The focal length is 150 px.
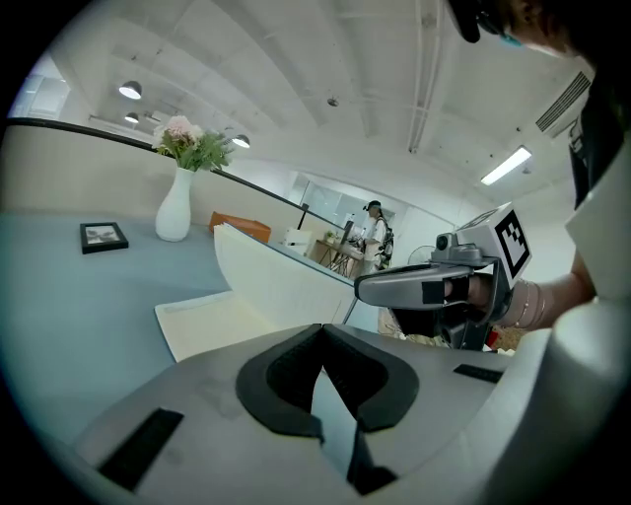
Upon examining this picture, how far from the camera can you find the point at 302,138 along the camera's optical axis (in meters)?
3.588

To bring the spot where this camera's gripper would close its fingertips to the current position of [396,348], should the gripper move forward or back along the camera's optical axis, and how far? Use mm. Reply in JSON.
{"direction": "back", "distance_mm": 45}

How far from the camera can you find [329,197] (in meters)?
4.215

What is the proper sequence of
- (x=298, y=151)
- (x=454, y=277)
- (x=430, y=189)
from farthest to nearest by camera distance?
1. (x=298, y=151)
2. (x=430, y=189)
3. (x=454, y=277)

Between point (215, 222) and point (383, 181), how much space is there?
3.511 metres

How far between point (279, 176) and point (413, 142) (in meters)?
3.505

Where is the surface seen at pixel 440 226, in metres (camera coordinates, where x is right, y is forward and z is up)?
(2.672, 2.724, 0.586)

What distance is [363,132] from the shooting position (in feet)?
10.094

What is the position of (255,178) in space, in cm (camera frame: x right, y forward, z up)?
(-195.7, 415.0, 233.6)

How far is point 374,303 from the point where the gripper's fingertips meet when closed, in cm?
4.6

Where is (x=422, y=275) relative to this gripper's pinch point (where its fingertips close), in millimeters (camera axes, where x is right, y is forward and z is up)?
(80, 2, 34)

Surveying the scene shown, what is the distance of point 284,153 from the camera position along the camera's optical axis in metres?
3.776

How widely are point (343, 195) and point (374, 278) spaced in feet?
14.149

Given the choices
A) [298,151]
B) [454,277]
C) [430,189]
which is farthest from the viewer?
[298,151]

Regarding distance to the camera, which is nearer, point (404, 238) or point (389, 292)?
point (389, 292)

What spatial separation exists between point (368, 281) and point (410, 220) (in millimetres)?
3589

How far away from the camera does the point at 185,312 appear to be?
6.21 inches

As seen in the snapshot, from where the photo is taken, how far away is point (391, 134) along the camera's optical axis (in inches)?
105.91

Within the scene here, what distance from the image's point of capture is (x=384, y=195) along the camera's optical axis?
312.4cm

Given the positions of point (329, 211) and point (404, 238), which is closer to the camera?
point (404, 238)

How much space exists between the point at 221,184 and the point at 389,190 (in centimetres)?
338.2

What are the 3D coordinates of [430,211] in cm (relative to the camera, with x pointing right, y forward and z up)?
(243.2, 274.5, 90.4)

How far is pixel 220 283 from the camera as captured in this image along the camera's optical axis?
0.276m

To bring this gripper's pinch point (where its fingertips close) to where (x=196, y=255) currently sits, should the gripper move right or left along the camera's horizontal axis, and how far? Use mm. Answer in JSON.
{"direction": "left", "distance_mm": 324}

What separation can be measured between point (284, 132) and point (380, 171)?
3080 millimetres

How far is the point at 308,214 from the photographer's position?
143.5 centimetres
